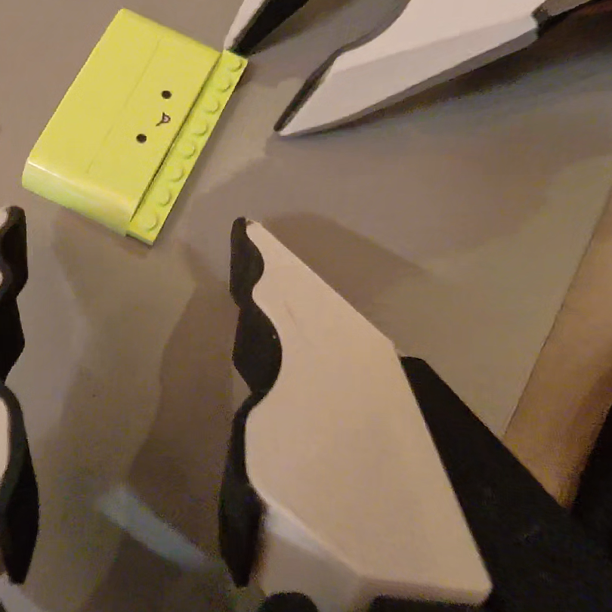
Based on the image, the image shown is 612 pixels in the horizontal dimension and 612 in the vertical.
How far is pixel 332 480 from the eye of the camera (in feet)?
0.255

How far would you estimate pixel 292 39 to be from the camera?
0.632 ft

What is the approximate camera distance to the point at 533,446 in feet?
0.613

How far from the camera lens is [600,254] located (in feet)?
0.698

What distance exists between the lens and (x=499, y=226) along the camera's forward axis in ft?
0.649
